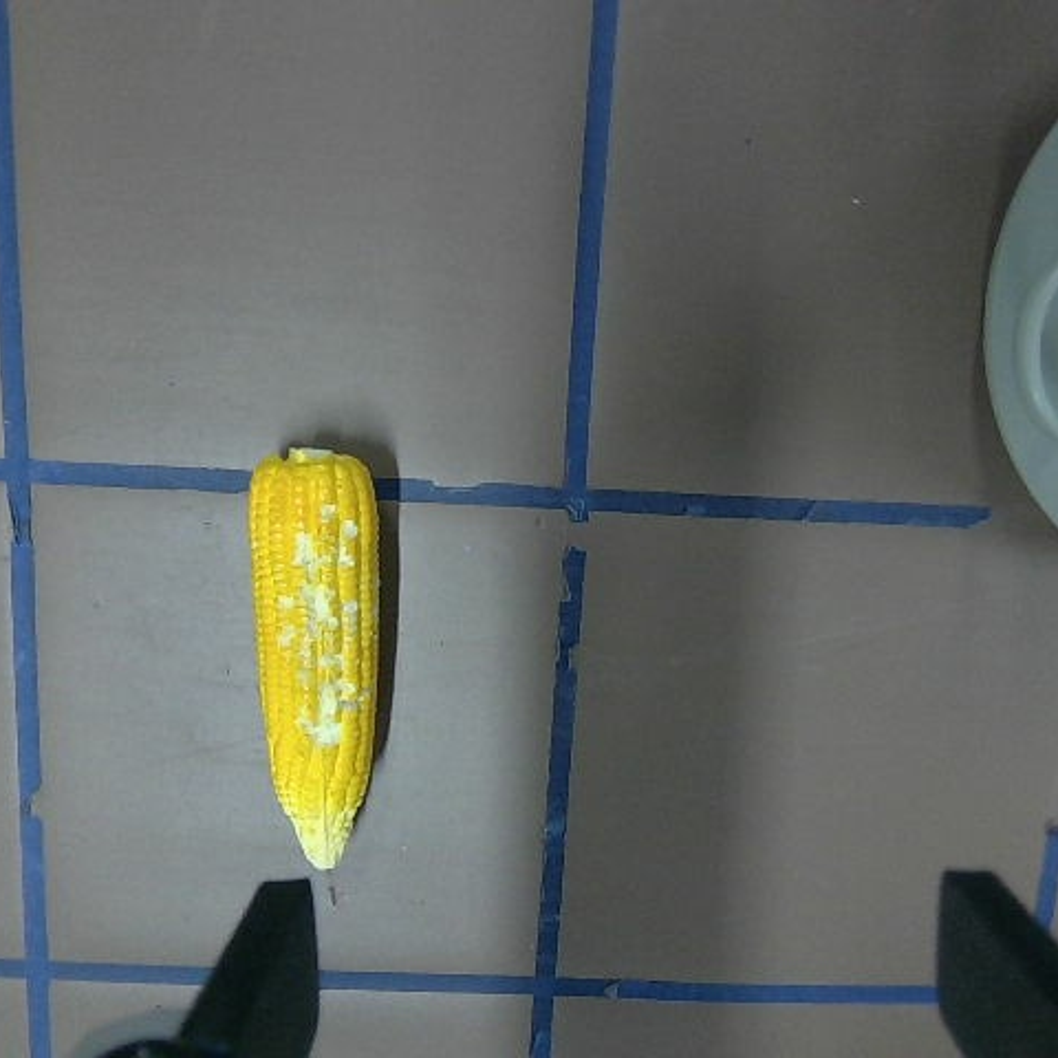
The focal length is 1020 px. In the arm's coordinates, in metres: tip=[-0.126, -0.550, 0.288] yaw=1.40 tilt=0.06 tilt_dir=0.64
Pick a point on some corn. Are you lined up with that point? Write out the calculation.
Corn: at (322, 662)
Spot straight below the gripper: (543, 562)
Gap right in the image ≈ -0.090 m
Gap up in the image ≈ -0.031 m
Image right, in the arm's axes = (cos(yaw), sin(yaw)) = (cos(1.40), sin(1.40)) = (0.170, 0.985)
Image up, in the arm's axes = (-sin(yaw), cos(yaw)) = (-0.985, 0.170)
Move = gap right × image right + gap up × image up = -0.090 × (0.170, 0.985) + (-0.031) × (-0.985, 0.170) = (0.015, -0.094) m
New position = tip + move = (-0.126, -0.550) + (0.015, -0.094) = (-0.111, -0.644) m
Distance to move = √(0.015² + (-0.094)²) = 0.095 m
Lined up (within 0.02 m)? 0.095 ≥ 0.02, so no
